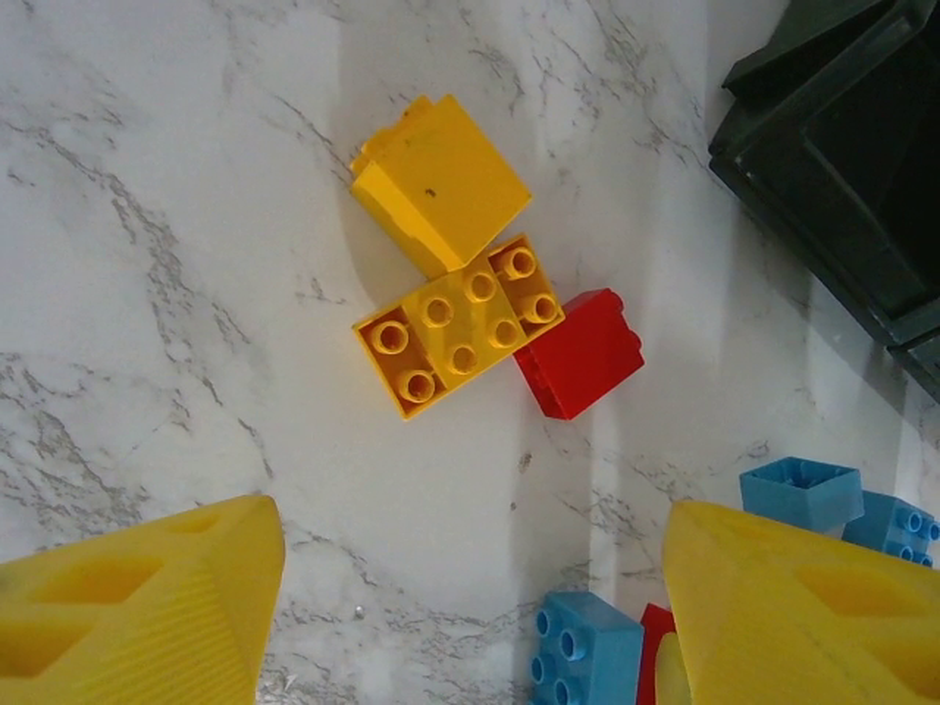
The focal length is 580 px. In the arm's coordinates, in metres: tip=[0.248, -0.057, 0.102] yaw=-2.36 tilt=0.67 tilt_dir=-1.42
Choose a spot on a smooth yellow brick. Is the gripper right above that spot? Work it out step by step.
Smooth yellow brick: at (438, 184)
Spot straight below the gripper: (347, 446)
Offset right in the picture ≈ 0.017 m
Offset up in the picture ≈ 0.076 m
Picture right, in the arm's axes = (cos(yaw), sin(yaw)) = (cos(-2.36), sin(-2.36)) = (-0.710, -0.704)
Picture up, in the arm's axes = (-sin(yaw), cos(yaw)) = (0.704, -0.710)
Move = offset right × picture right + offset up × picture up = 0.017 × (-0.710, -0.704) + 0.076 × (0.704, -0.710) = (0.041, -0.066) m
New position = tip + move = (0.248, -0.057) + (0.041, -0.066) = (0.289, -0.123) m
Distance to move = √(0.041² + (-0.066)²) = 0.078 m
Lined up (within 0.02 m)? 0.078 ≥ 0.02, so no
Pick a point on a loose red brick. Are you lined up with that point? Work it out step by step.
Loose red brick: at (580, 353)
Spot straight below the gripper: (347, 446)
Offset right in the picture ≈ 0.075 m
Offset up in the picture ≈ 0.030 m
Picture right, in the arm's axes = (cos(yaw), sin(yaw)) = (cos(-2.36), sin(-2.36)) = (-0.710, -0.704)
Picture up, in the arm's axes = (-sin(yaw), cos(yaw)) = (0.704, -0.710)
Move = offset right × picture right + offset up × picture up = 0.075 × (-0.710, -0.704) + 0.030 × (0.704, -0.710) = (-0.032, -0.074) m
New position = tip + move = (0.248, -0.057) + (-0.032, -0.074) = (0.216, -0.131) m
Distance to move = √((-0.032)² + (-0.074)²) = 0.081 m
Lined up (within 0.02 m)? 0.081 ≥ 0.02, so no
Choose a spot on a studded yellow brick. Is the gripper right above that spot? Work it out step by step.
Studded yellow brick: at (458, 326)
Spot straight below the gripper: (347, 446)
Offset right in the picture ≈ 0.029 m
Offset up in the picture ≈ 0.038 m
Picture right, in the arm's axes = (cos(yaw), sin(yaw)) = (cos(-2.36), sin(-2.36)) = (-0.710, -0.704)
Picture up, in the arm's axes = (-sin(yaw), cos(yaw)) = (0.704, -0.710)
Move = offset right × picture right + offset up × picture up = 0.029 × (-0.710, -0.704) + 0.038 × (0.704, -0.710) = (0.006, -0.047) m
New position = tip + move = (0.248, -0.057) + (0.006, -0.047) = (0.254, -0.104) m
Distance to move = √(0.006² + (-0.047)²) = 0.047 m
Lined up (within 0.02 m)? 0.047 ≥ 0.02, so no
